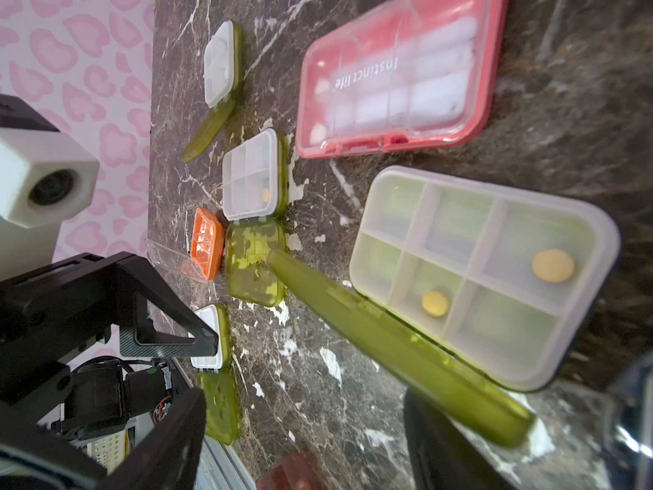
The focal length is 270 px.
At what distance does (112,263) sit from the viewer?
161 millimetres

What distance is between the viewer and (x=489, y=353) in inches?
4.48

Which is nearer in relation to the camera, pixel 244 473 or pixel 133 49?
pixel 244 473

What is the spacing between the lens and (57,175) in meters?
0.10

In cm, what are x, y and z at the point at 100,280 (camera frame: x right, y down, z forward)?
(-13.9, 2.0, 15.5)

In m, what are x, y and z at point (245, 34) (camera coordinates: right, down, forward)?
(-0.086, -0.204, 0.279)

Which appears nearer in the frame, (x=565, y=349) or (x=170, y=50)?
(x=565, y=349)

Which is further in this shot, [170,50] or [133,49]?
[133,49]

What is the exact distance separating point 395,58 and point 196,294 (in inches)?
14.00

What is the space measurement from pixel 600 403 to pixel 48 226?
246 millimetres

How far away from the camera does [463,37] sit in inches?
5.07

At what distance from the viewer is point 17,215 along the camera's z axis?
0.10 meters

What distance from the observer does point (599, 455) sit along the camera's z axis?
4.13 inches

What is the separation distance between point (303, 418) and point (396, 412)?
0.09 meters

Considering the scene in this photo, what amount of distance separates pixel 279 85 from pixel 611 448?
0.27 meters

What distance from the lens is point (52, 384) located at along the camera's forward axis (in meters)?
0.14

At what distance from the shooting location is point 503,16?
0.373 feet

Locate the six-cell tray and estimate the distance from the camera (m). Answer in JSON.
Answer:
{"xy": [484, 271], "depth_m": 0.116}
